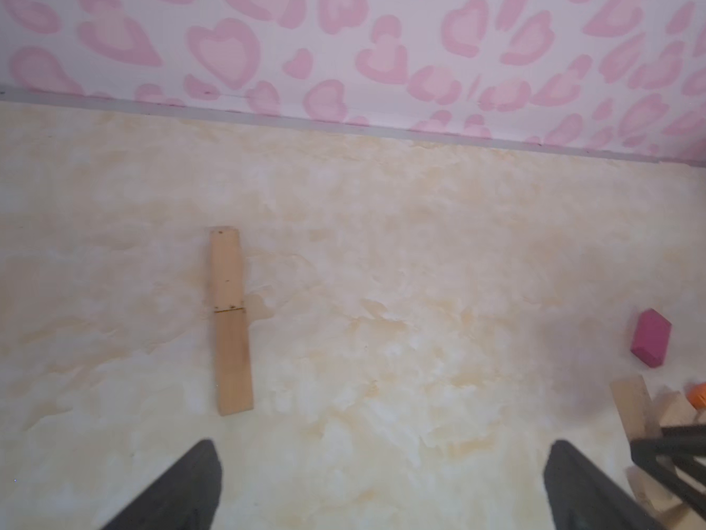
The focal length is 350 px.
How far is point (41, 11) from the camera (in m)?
0.335
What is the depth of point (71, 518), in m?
0.223
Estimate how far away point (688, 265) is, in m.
0.492
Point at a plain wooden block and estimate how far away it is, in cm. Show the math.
Location: (233, 374)
Edges: (228, 311), (236, 412)
Size in the image = √((236 − 228)² + (412 − 311)²) = 101 px
Actual size ≈ 7.5 cm
Depth = focal length × actual size / size in the image = 350 × 7.5 / 101 = 26.0 cm
